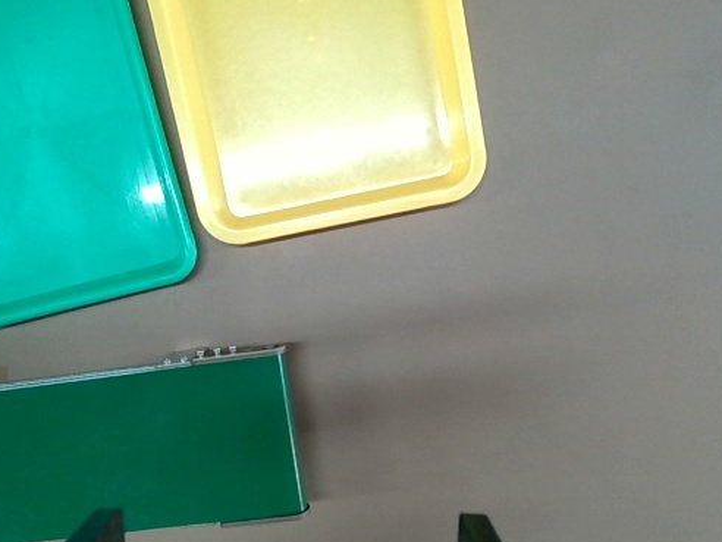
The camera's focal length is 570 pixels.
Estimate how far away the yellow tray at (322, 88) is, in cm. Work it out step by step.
True size ≈ 26.7 cm
Opposite edges: (173, 107), (470, 59)
Size in pixels = √((470 - 173)² + (107 - 59)²) = 301 px
Depth = focal length · true size / size in pixels = 570 · 26.7 / 301 = 50.6 cm
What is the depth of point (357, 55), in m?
0.516
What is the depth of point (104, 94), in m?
0.528
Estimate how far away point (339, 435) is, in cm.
57.7
